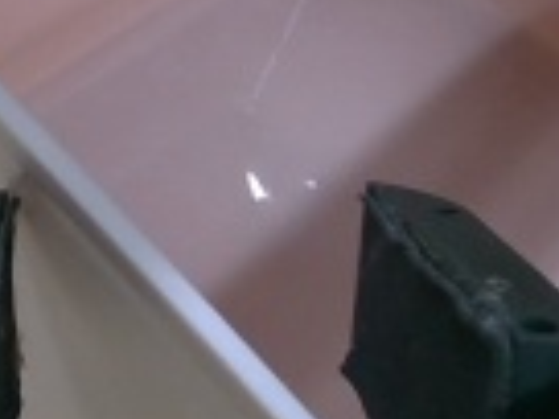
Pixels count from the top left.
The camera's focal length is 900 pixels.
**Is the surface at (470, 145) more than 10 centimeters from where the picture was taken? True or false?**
true

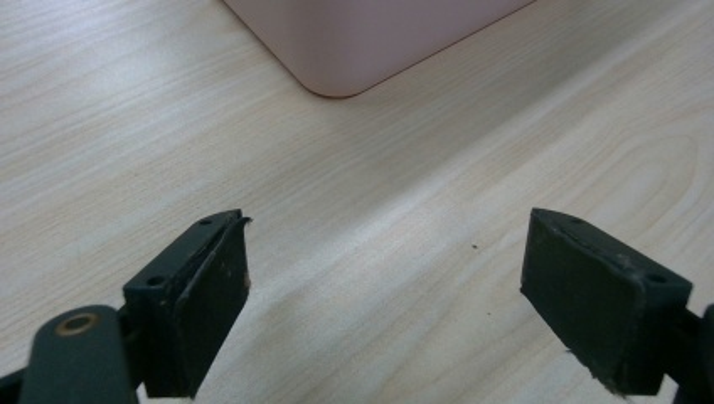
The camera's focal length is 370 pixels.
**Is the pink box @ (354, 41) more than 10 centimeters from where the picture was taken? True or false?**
true

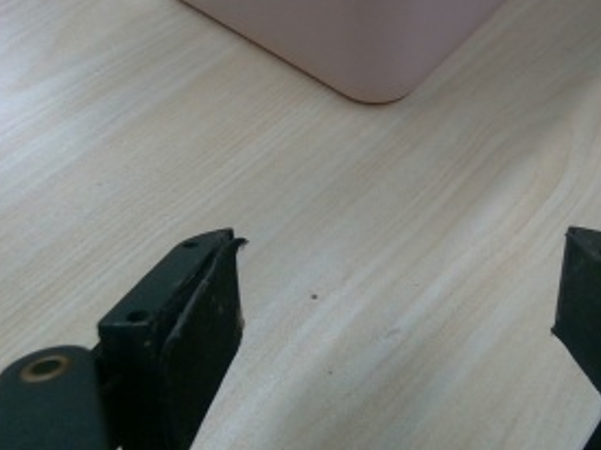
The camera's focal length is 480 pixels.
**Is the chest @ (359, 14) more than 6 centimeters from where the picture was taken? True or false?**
true

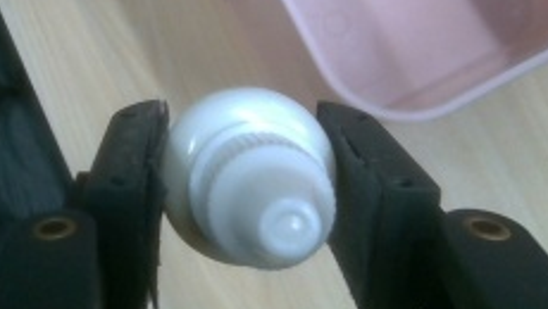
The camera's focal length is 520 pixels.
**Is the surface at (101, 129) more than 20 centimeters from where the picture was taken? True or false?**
true

